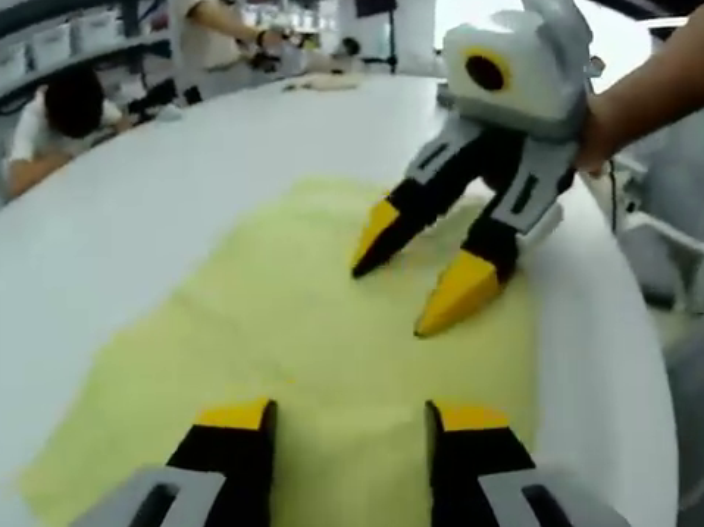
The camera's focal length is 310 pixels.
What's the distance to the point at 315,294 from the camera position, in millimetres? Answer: The camera is 189 millimetres from the point at 315,294.
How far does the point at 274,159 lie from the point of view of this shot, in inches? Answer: Estimated at 15.3 inches.
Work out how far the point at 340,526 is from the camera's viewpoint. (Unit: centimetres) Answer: About 8.6 centimetres.
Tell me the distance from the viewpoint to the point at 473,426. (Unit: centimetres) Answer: Roughly 8.4 centimetres from the viewpoint.
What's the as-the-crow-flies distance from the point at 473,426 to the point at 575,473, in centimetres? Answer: That's roughly 7.9 centimetres.
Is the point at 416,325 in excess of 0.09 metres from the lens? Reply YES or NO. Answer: YES
